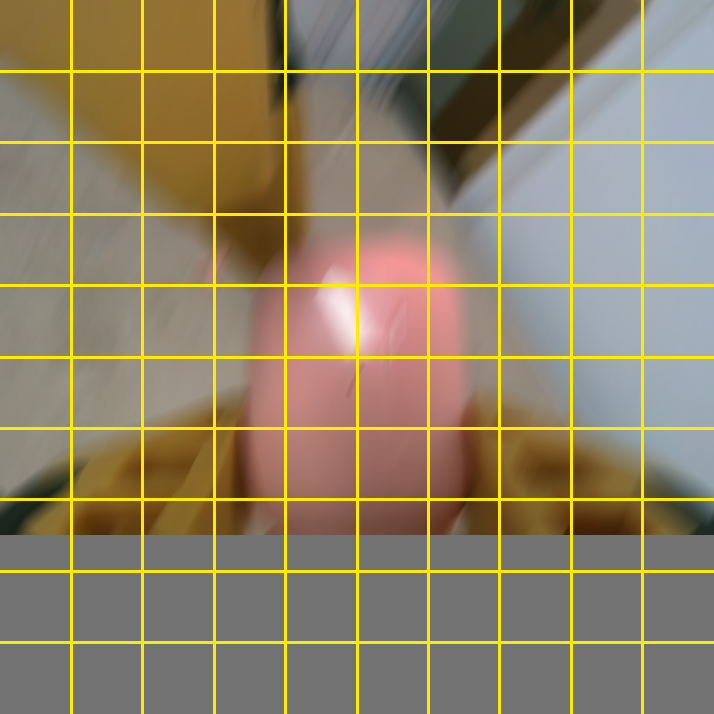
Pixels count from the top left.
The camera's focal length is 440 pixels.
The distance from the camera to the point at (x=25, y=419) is 259 mm.
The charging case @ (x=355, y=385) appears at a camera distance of 80 mm.
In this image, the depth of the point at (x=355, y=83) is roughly 823 mm.
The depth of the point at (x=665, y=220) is 552 mm.
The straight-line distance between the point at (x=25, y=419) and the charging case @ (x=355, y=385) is 274 mm.
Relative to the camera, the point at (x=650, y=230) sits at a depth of 565 mm.
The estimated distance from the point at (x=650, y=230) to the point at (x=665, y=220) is 20 mm.
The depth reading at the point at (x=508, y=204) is 732 mm.
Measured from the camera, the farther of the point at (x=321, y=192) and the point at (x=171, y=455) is the point at (x=321, y=192).
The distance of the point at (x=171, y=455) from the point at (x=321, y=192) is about 479 mm.
